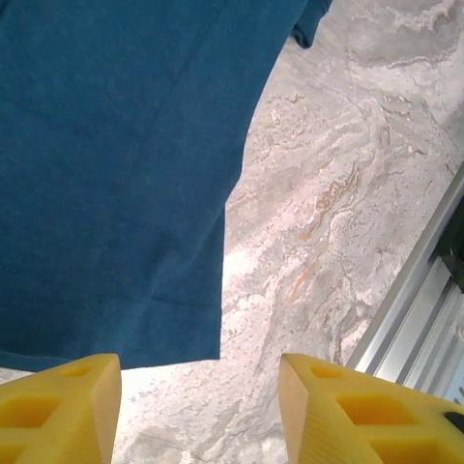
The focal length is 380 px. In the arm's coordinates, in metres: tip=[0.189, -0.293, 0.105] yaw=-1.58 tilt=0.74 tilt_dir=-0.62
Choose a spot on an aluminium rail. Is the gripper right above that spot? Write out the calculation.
Aluminium rail: at (426, 291)
Where the gripper would land: (109, 335)
Offset right in the image ≈ 0.251 m
Offset up in the image ≈ 0.017 m
Image right, in the arm's axes = (cos(yaw), sin(yaw)) = (cos(-1.58), sin(-1.58)) = (-0.009, -1.000)
Image up, in the arm's axes = (-sin(yaw), cos(yaw)) = (1.000, -0.009)
Move = offset right × image right + offset up × image up = 0.251 × (-0.009, -1.000) + 0.017 × (1.000, -0.009) = (0.015, -0.251) m
Goal = tip + move = (0.189, -0.293) + (0.015, -0.251) = (0.204, -0.544) m
Length of the move = √(0.015² + (-0.251)²) = 0.251 m
Lined up (within 0.02 m)? 0.251 ≥ 0.02, so no
